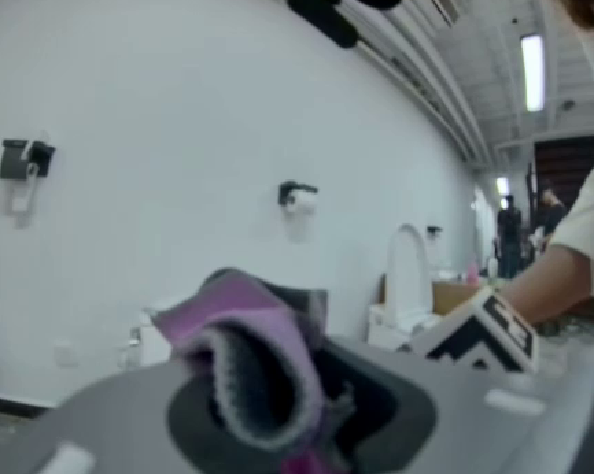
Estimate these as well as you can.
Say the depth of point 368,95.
54.6 inches
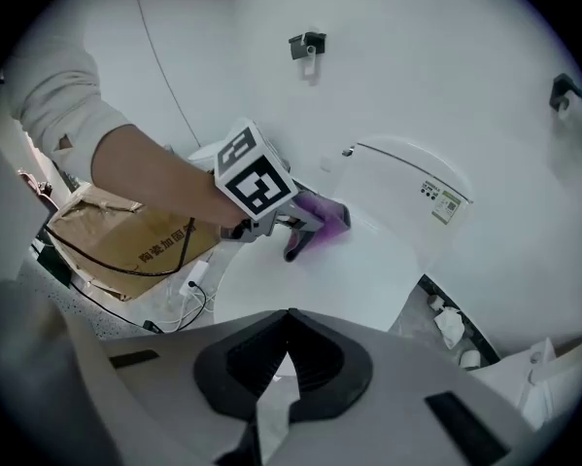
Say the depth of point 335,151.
31.2 inches
